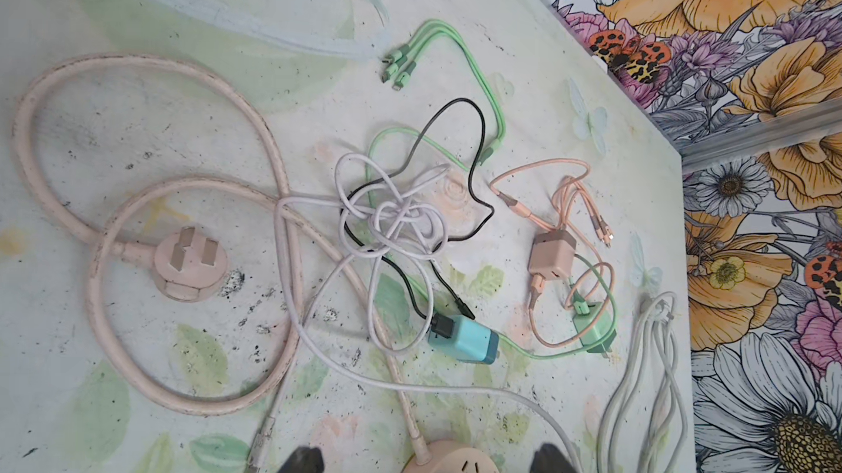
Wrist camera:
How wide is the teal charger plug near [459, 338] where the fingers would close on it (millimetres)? 33 millimetres.
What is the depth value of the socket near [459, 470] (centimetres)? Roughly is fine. 31 centimetres.
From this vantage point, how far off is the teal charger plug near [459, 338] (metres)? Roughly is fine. 0.31 metres.
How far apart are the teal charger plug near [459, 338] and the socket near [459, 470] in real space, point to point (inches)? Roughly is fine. 4 inches.
